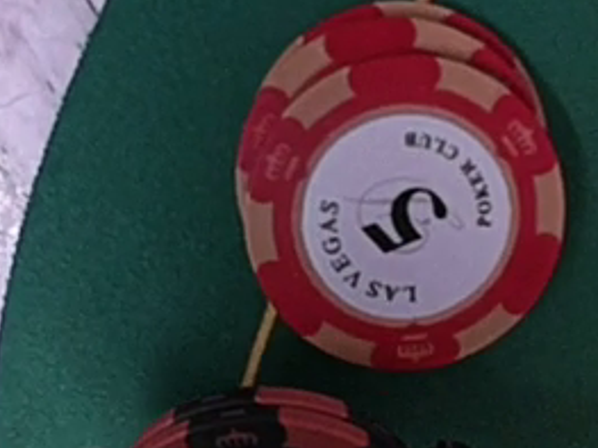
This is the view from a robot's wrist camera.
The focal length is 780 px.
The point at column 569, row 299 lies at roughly 107 millimeters from the camera.
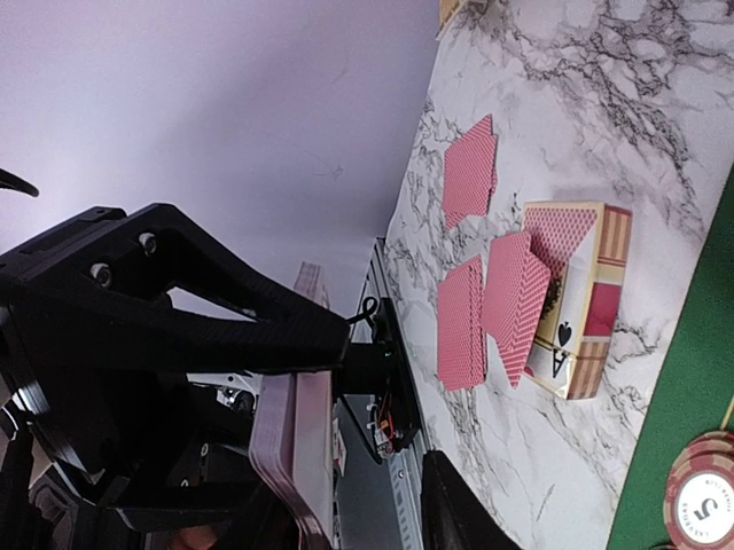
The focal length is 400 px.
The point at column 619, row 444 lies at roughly 138 millimeters from the camera.
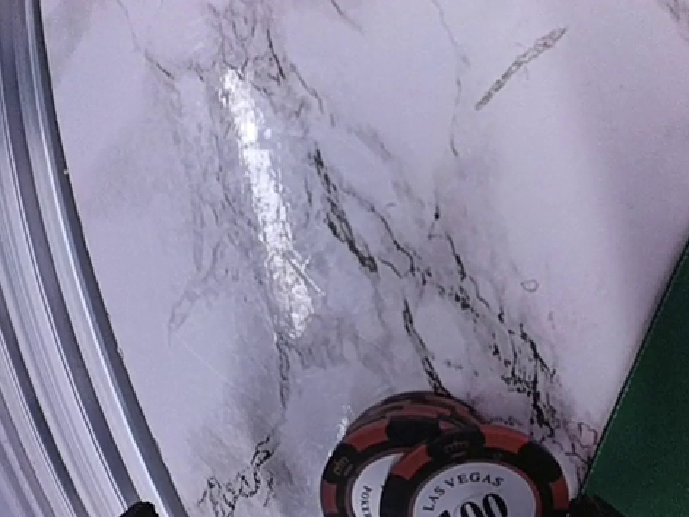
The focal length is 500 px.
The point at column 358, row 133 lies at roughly 110 millimeters from the camera.
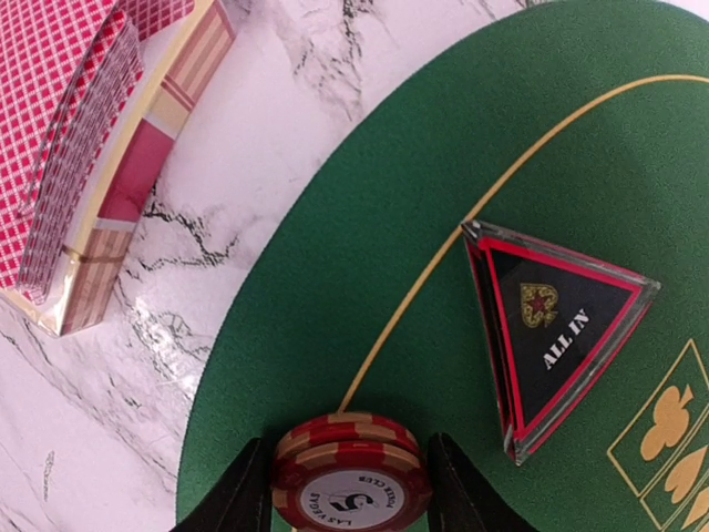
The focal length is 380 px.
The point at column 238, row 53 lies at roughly 91 millimeters from the camera.
